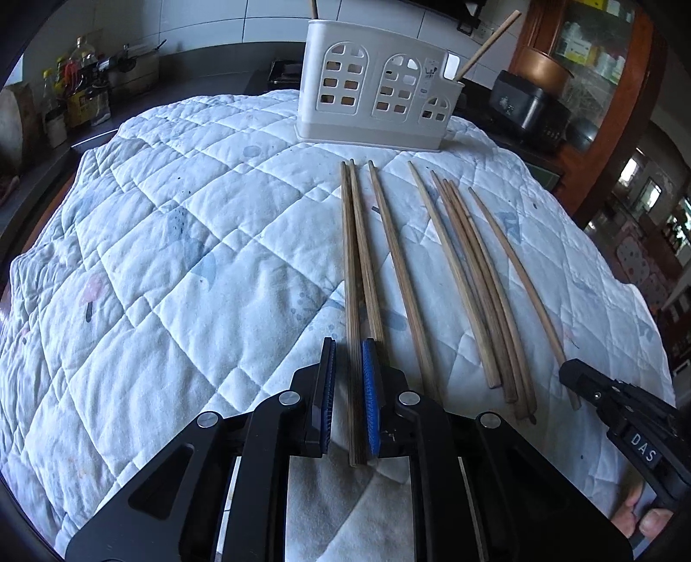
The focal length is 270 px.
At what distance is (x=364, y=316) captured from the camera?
14.3 centimetres

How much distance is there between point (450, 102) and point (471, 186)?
0.115 metres

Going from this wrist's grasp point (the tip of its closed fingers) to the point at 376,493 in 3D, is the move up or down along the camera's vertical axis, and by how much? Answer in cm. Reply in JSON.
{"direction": "down", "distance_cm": 5.7}

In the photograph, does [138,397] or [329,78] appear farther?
[329,78]

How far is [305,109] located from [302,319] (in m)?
0.234

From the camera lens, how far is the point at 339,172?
0.233 m

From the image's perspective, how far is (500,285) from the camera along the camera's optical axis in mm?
172

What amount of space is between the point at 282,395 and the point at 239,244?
0.109 m

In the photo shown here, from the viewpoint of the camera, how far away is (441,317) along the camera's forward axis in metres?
0.151

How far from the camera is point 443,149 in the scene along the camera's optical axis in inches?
13.22

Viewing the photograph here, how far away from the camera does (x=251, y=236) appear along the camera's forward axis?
164 millimetres

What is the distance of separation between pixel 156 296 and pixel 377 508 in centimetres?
15.7

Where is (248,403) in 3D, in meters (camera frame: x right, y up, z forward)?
(-0.044, -0.055, 0.103)

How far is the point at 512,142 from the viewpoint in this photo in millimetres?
661

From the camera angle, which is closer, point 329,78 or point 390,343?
point 390,343

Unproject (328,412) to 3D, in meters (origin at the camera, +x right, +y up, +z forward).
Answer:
(-0.006, -0.044, 0.080)

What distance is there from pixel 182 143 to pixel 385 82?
0.790 feet

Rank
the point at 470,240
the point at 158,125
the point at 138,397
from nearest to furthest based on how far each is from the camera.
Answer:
the point at 138,397, the point at 470,240, the point at 158,125

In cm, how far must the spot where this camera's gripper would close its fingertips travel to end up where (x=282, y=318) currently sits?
3.7

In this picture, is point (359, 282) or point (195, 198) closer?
point (359, 282)

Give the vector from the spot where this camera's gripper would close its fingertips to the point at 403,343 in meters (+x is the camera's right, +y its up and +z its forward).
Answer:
(0.029, 0.001, 0.006)

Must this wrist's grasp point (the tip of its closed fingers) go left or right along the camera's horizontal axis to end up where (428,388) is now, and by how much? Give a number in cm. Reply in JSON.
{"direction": "right", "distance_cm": 4.0}

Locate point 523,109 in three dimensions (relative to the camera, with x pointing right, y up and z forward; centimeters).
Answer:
(61.3, 59.6, 63.7)

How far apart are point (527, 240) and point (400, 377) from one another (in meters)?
0.234

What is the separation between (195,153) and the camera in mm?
226

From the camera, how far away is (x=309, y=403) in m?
0.078

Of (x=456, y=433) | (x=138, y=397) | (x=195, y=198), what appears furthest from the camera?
(x=195, y=198)
